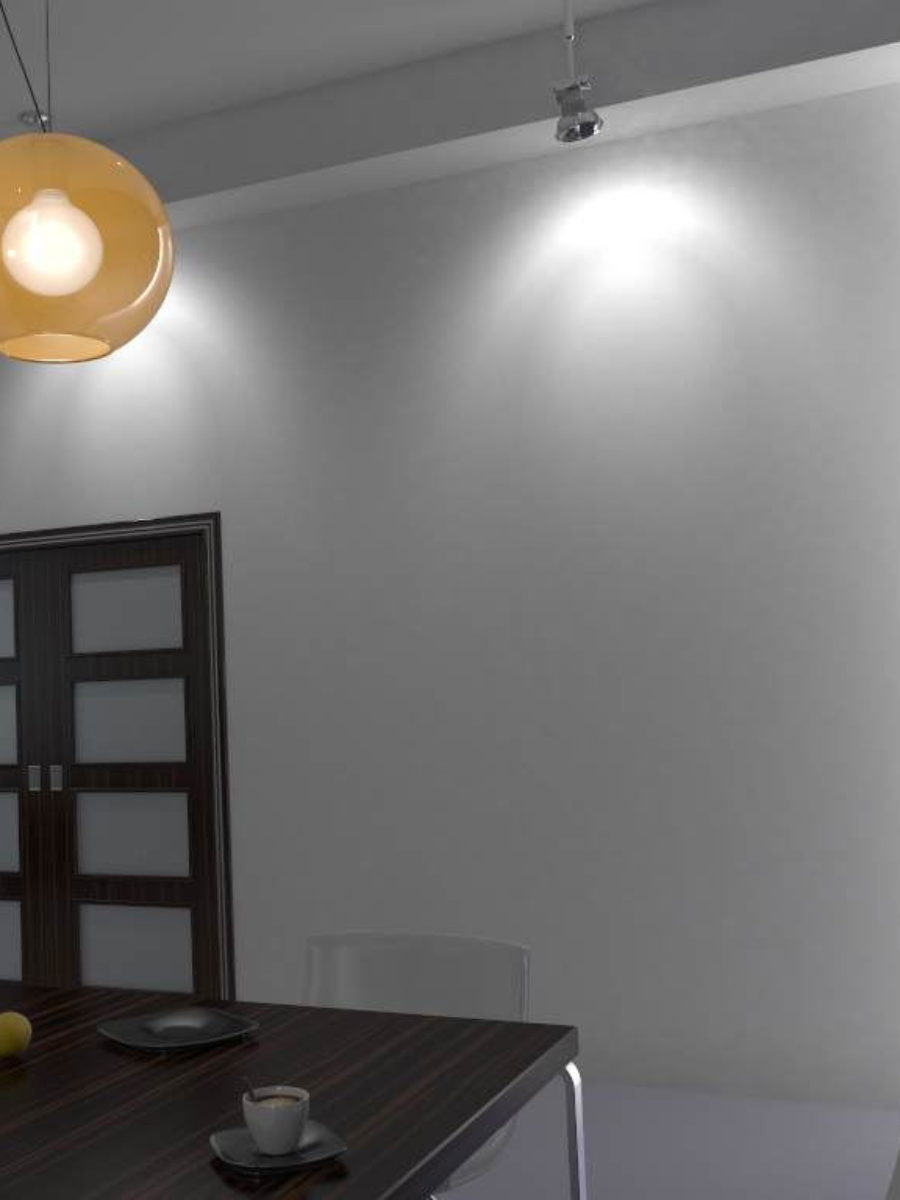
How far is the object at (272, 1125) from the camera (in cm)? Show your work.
Endpoints: (277, 1085), (277, 1155)
Real span ≈ 8.6 cm
Apparent span = 1155 − 1085 = 70 px
Focal length ≈ 1390 px
Distance from the camera = focal length × real span ÷ apparent span = 1390 × 8.6 ÷ 70 = 170.8 cm
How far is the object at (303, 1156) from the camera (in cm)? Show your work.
Endpoints: (217, 1157), (344, 1142)
Real span ≈ 15.5 cm
Apparent span = √((344 − 217)² + (1157 − 1142)²) = 128 px
Distance from the camera = focal length × real span ÷ apparent span = 1390 × 15.5 ÷ 128 = 168.3 cm
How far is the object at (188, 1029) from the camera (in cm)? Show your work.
Endpoints: (98, 1028), (258, 1024)
Real span ≈ 26.6 cm
Apparent span = √((258 − 98)² + (1028 − 1024)²) = 160 px
Distance from the camera = focal length × real span ÷ apparent span = 1390 × 26.6 ÷ 160 = 231.1 cm
